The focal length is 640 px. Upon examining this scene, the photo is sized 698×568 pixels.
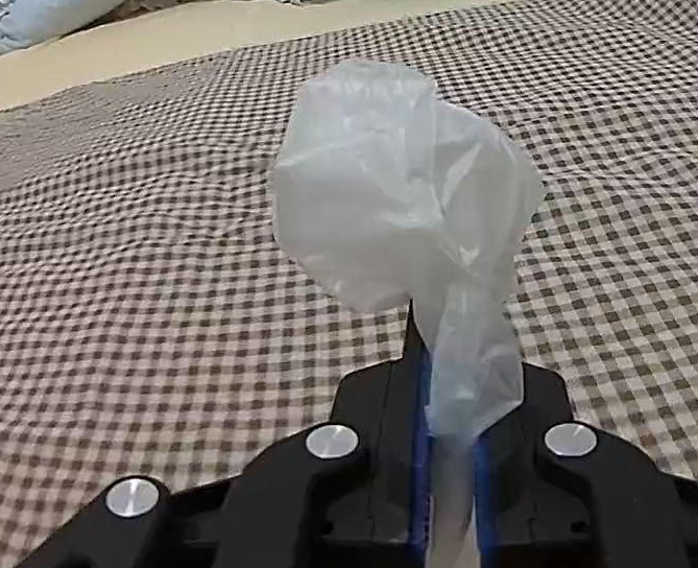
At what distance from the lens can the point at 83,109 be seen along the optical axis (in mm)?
761

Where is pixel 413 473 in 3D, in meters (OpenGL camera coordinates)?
(0.008, -0.025, -0.083)

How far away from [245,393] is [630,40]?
51.7 cm

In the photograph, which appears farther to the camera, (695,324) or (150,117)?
(150,117)

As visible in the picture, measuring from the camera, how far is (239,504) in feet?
0.242

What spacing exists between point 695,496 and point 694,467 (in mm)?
177

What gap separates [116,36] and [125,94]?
49.3 cm

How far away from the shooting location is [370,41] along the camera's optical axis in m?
0.740

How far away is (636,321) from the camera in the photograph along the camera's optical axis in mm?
291

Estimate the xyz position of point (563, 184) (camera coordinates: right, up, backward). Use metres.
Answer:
(0.137, 0.062, -0.390)

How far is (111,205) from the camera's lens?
51.1 cm

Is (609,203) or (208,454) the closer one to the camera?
(208,454)

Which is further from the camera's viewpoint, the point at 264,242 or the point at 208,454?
the point at 264,242

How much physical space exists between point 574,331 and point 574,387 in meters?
0.038

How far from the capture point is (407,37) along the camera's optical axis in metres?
0.715

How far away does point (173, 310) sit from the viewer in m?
0.381

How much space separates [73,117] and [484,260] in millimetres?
774

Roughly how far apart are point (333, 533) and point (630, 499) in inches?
1.39

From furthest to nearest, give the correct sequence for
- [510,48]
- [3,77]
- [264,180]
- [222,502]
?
[3,77] > [510,48] > [264,180] > [222,502]

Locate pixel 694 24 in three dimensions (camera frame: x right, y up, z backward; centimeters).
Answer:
(36.4, 26.6, -56.8)

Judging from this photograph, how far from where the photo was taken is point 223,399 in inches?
12.32

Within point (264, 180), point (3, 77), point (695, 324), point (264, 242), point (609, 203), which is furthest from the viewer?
point (3, 77)

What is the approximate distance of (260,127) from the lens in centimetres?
59.6
